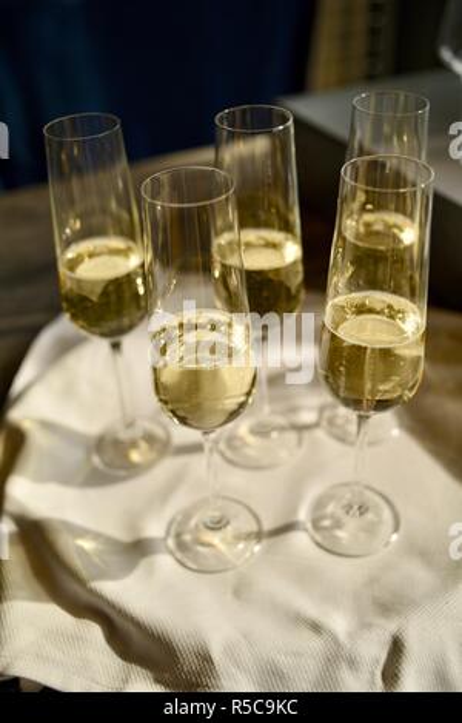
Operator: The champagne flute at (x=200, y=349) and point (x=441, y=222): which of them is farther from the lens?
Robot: point (x=441, y=222)
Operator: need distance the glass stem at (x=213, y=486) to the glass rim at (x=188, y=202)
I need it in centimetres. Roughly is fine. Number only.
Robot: 20
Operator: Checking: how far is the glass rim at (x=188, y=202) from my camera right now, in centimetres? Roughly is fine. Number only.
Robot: 67
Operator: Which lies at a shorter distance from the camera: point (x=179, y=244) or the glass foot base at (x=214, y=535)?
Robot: point (x=179, y=244)
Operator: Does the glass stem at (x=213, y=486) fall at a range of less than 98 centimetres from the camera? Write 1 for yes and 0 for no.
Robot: 1
